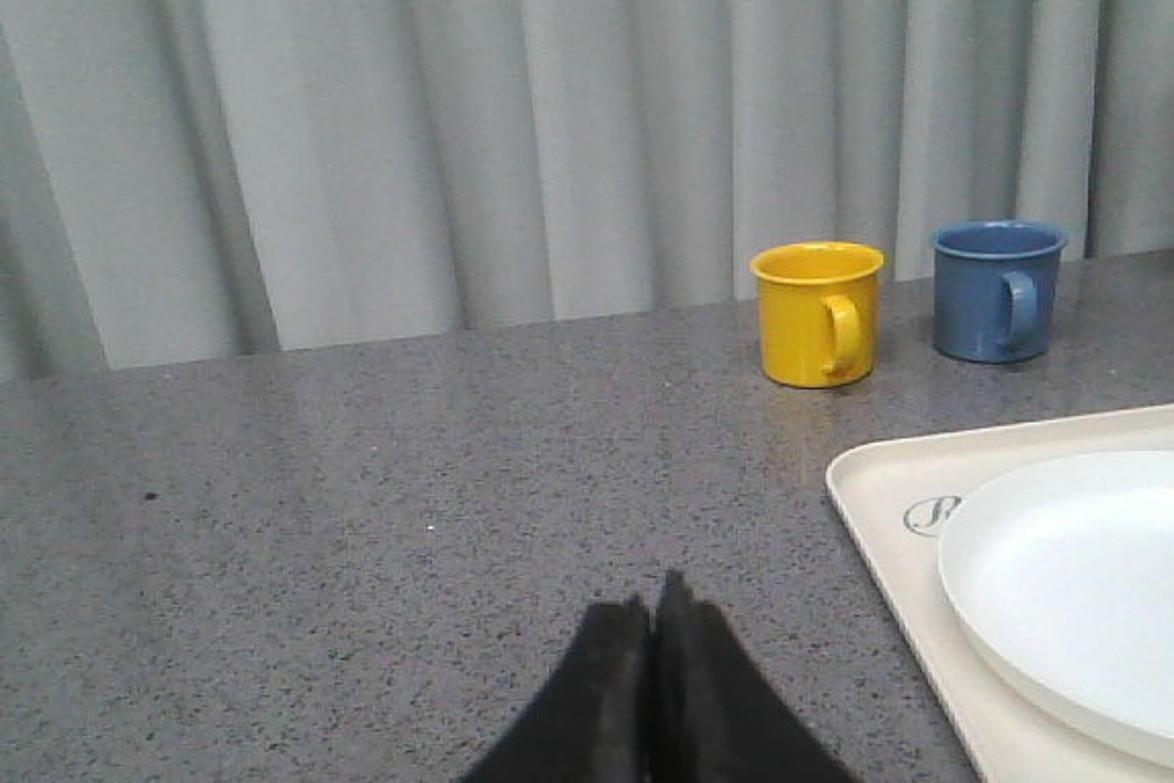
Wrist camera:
**Question:** Determine the physical width of the yellow mug at (816,285).
a. 13.4 cm
b. 6.6 cm
**Answer:** b. 6.6 cm

**Question:** What would you say the width of the blue mug at (994,267) is?
a. 3.1 cm
b. 6.6 cm
c. 1.4 cm
d. 0.7 cm
**Answer:** b. 6.6 cm

**Question:** Find the real distance, not the image one, between the round white plate at (1131,585) and the blue mug at (994,267).
a. 106.1 cm
b. 23.5 cm
c. 49.9 cm
d. 225.7 cm
**Answer:** b. 23.5 cm

**Question:** Need the closer of the round white plate and the blue mug at (994,267) to the camera.
a. the round white plate
b. the blue mug
**Answer:** a. the round white plate

